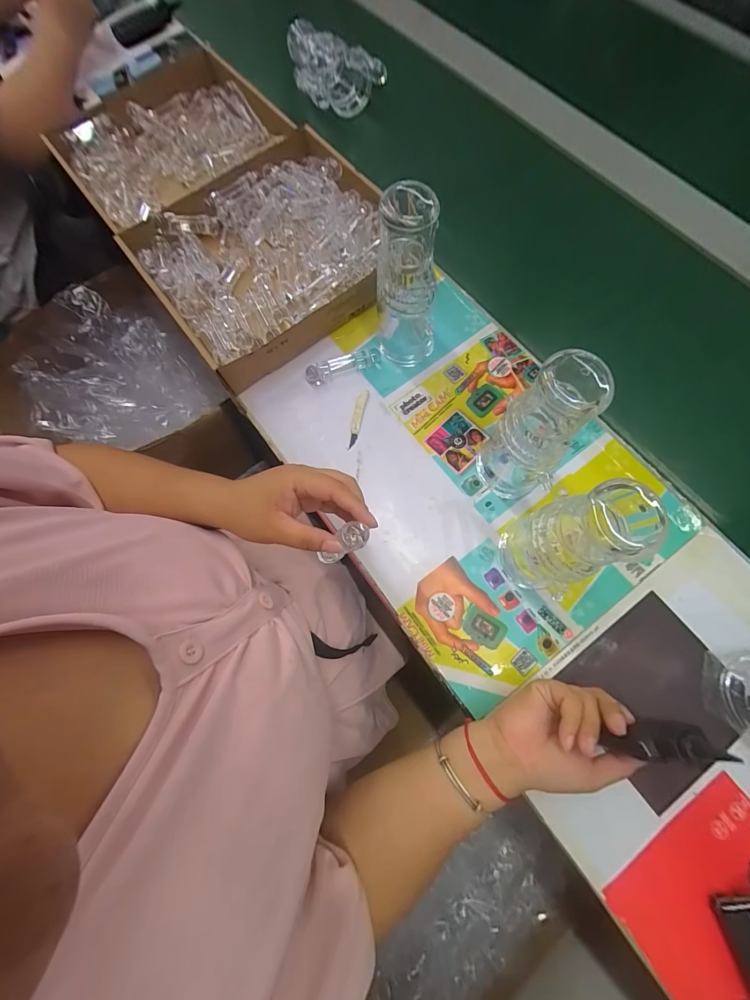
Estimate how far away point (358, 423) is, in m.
0.452
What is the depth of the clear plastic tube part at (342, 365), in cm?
46.8
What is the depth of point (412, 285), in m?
0.365
